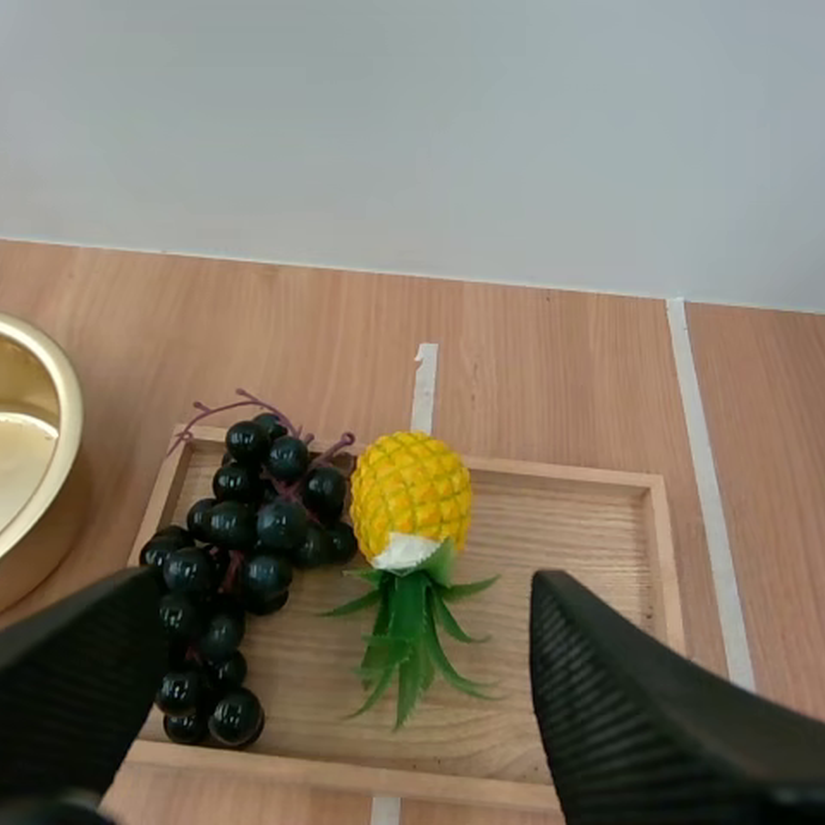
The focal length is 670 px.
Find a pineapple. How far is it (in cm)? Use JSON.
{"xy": [411, 509], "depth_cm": 28.8}
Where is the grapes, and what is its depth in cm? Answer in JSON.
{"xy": [231, 542], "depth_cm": 28.8}
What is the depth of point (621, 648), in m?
0.084
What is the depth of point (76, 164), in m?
0.400
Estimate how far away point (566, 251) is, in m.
0.429
